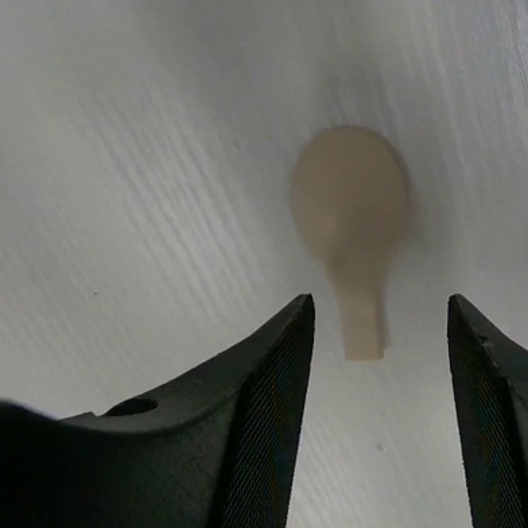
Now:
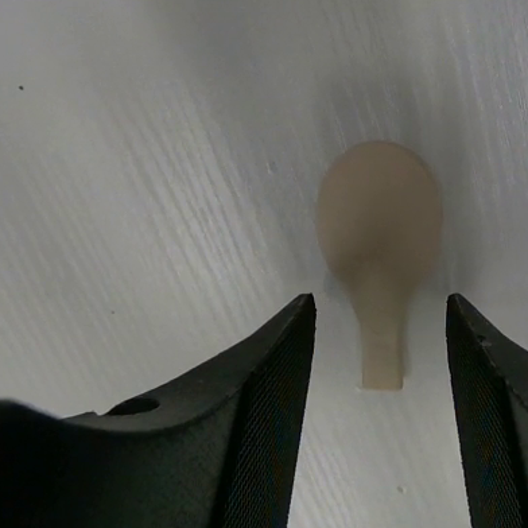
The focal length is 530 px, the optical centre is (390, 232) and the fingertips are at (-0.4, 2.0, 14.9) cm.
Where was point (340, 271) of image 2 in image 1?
[317, 248]
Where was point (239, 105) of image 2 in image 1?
[203, 89]
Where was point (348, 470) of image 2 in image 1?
[332, 435]
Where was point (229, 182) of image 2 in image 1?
[196, 161]
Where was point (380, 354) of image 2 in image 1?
[360, 328]
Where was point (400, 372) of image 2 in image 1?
[380, 343]
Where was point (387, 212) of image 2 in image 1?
[356, 189]
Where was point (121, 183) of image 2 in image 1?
[95, 168]
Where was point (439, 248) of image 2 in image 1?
[410, 224]
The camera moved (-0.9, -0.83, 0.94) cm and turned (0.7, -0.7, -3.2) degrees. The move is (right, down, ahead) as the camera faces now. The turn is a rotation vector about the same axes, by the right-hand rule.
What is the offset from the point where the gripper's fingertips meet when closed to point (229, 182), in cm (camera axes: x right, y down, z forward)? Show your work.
Same point in image 1: (196, 161)
Lens distortion: small
Without the rotation = (196, 161) rotated by (-0.7, 0.7, 3.2) degrees = (208, 157)
Shift in y = 157 − 182 = -25 px
Pixels from centre = 157 − 232 = -75 px
Depth = (focal length × move down − pixels from centre × move ahead) ÷ shift = (530 × (-0.83) − (-75) × 0.94) ÷ (-25) = (-439.9 − (-70.5)) ÷ (-25) = -369.4 ÷ (-25) = 14.8 cm
Right of the camera = (x − centre x) × depth ÷ focal length = (229 − 390) × 14.8 ÷ 530 = -4.5 cm
Down from the camera = (y − centre y) × depth ÷ focal length = (182 − 232) × 14.8 ÷ 530 = -1.4 cm
From the fingertips = (right, down, depth) − fingertips = (-4.5, -1.4, 14.8) − (-0.4, 2.0, 14.9) = (-4.1, -3.4, -0.1) cm
Between the fingers? no
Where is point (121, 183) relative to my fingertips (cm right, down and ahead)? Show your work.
Same point in image 1: (95, 168)
Lens distortion: small
Without the rotation = (95, 168) rotated by (-0.7, 0.7, 3.2) degrees = (108, 159)
Shift in y = 159 − 183 = -24 px
Pixels from centre = 159 − 232 = -73 px
Depth = (focal length × move down − pixels from centre × move ahead) ÷ shift = (530 × (-0.83) − (-73) × 0.94) ÷ (-24) = (-439.9 − (-68.62)) ÷ (-24) = -371.28 ÷ (-24) = 15.5 cm
Right of the camera = (x − centre x) × depth ÷ focal length = (121 − 390) × 15.5 ÷ 530 = -7.9 cm
Down from the camera = (y − centre y) × depth ÷ focal length = (183 − 232) × 15.5 ÷ 530 = -1.4 cm
From the fingertips = (right, down, depth) − fingertips = (-7.9, -1.4, 15.5) − (-0.4, 2.0, 14.9) = (-7.5, -3.4, 0.6) cm
Between the fingers? no
